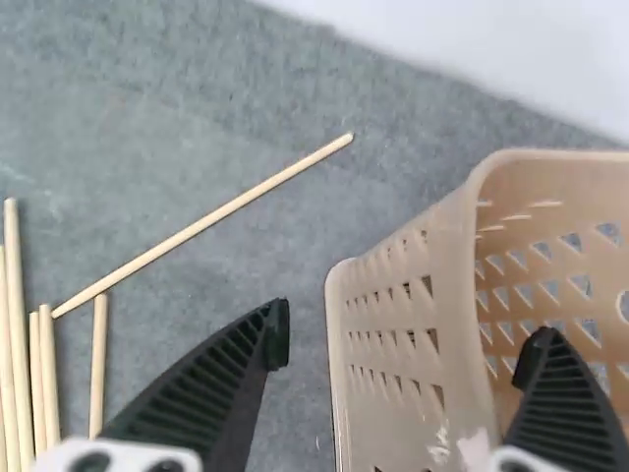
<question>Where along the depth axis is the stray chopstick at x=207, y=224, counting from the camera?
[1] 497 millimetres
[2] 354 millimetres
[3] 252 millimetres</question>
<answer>3</answer>
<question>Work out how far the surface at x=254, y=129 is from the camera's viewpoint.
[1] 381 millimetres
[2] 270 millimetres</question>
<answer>2</answer>
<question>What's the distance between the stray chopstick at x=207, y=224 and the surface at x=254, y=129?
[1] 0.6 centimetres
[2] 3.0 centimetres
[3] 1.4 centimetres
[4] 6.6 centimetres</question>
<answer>4</answer>
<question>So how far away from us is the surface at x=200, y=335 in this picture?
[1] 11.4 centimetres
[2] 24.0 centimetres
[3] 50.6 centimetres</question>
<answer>2</answer>
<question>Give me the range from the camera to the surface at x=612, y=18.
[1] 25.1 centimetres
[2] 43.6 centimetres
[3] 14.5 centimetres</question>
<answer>1</answer>
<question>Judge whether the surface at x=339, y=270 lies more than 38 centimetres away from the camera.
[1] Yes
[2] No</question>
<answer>2</answer>
